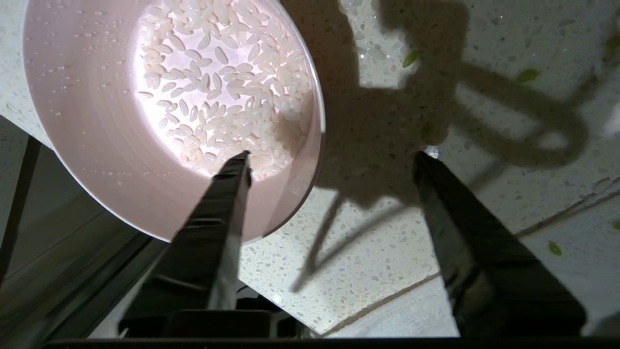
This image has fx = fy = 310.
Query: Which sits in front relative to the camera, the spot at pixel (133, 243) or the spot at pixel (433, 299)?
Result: spot at pixel (433, 299)
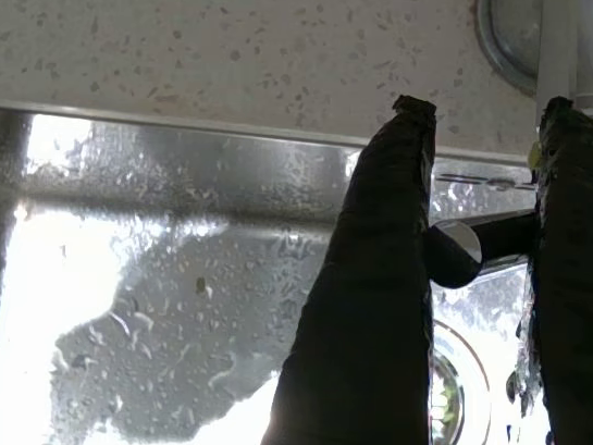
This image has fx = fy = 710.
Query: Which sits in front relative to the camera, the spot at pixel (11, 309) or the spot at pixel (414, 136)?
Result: spot at pixel (414, 136)
